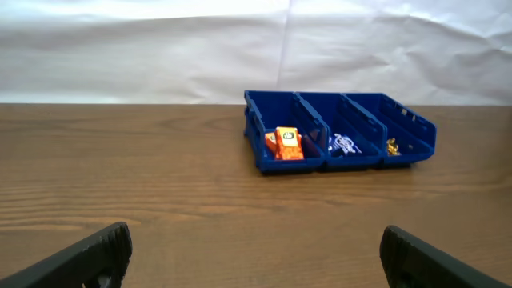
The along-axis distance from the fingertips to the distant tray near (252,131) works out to 33.4 centimetres.
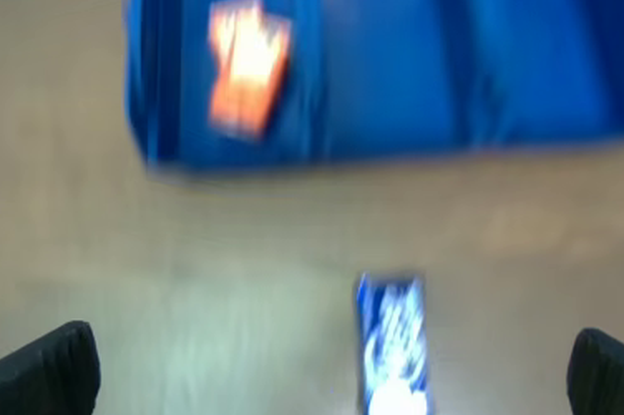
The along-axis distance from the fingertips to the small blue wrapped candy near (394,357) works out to 14.0 centimetres.
